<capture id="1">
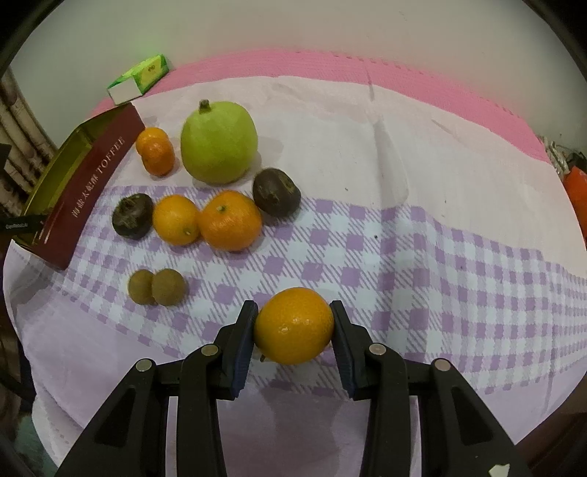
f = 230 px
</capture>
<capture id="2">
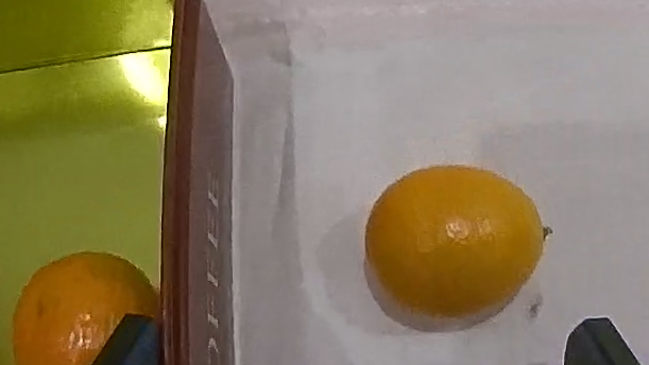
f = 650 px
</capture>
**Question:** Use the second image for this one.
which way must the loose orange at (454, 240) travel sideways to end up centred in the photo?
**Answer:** left

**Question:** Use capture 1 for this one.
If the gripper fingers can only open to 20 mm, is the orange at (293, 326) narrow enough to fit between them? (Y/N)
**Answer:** N

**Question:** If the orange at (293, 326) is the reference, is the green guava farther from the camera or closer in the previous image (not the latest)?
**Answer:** farther

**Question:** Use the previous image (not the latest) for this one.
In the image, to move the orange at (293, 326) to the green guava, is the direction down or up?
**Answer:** up

